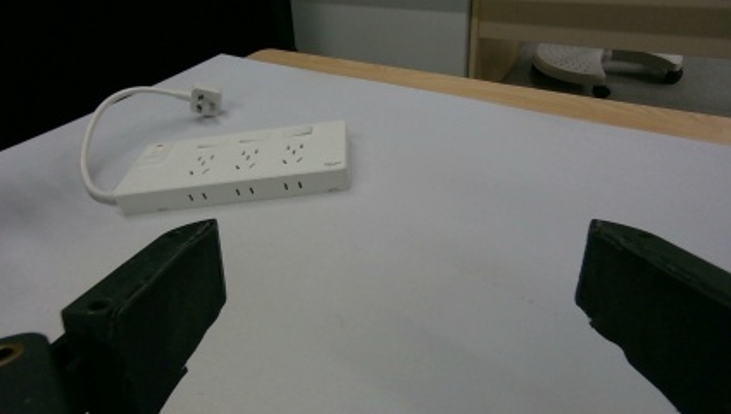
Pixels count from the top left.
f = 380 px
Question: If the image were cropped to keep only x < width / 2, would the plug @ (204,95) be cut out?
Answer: no

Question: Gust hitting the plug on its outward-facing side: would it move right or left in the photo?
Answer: right

